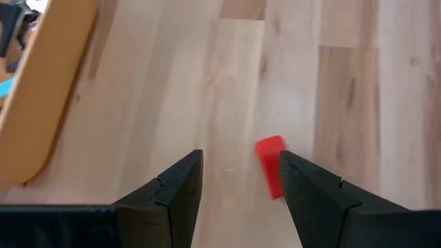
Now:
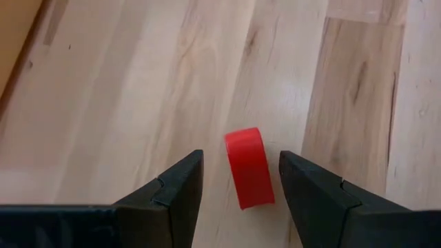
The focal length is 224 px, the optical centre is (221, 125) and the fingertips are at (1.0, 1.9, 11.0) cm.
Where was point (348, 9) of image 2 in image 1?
[335, 39]
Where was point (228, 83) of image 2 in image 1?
[248, 102]
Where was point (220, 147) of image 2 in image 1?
[248, 152]
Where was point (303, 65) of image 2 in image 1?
[306, 84]
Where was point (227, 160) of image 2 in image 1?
[257, 161]
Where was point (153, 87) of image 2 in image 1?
[187, 109]
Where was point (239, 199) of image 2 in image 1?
[271, 190]
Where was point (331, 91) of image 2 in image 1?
[330, 103]
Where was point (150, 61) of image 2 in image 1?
[182, 89]
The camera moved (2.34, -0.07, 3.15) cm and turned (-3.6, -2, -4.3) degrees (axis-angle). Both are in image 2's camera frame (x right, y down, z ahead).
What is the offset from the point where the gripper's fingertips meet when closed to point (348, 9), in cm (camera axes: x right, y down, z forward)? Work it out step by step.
Same point in image 1: (335, 39)
Lens distortion: small
With the camera's turn undone = (335, 39) rotated by (3.6, 2, 4.3) degrees = (355, 30)
Disparity in y = 30 - 9 = 21 px
Pixels from centre = 30 - 125 = -95 px
Depth = (focal length * move down - pixels from centre * move ahead) / disparity = (224 * (-0.07) - (-95) * 3.15) / 21 = (-15.68 - (-299.25)) / 21 = 283.57 / 21 = 13.5 cm
Right of the camera = (x - centre x) * depth / focal length = (348 - 221) * 13.5 / 224 = 7.7 cm
Down from the camera = (y - centre y) * depth / focal length = (9 - 125) * 13.5 / 224 = -7.0 cm
From the fingertips = (right, down, depth) - fingertips = (7.7, -7.0, 13.5) - (1.0, 1.9, 11.0) = (6.7, -8.9, 2.5) cm
If I closed now, would that point be between the fingertips? no
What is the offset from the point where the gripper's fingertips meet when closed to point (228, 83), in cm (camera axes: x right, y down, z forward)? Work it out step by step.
Same point in image 1: (248, 102)
Lens distortion: small
With the camera's turn undone = (248, 102) rotated by (3.6, 2, 4.3) degrees = (258, 90)
Disparity in x = 258 - 228 = 30 px
Pixels from centre = 258 - 221 = 37 px
Depth = (focal length * move right - pixels from centre * move ahead) / disparity = (224 * 2.34 - 37 * 3.15) / 30 = (524.16 - 116.55) / 30 = 407.61 / 30 = 13.6 cm
Right of the camera = (x - centre x) * depth / focal length = (228 - 221) * 13.6 / 224 = 0.4 cm
Down from the camera = (y - centre y) * depth / focal length = (83 - 125) * 13.6 / 224 = -2.5 cm
From the fingertips = (right, down, depth) - fingertips = (0.4, -2.5, 13.6) - (1.0, 1.9, 11.0) = (-0.6, -4.4, 2.6) cm
If I closed now, would that point be between the fingertips? no
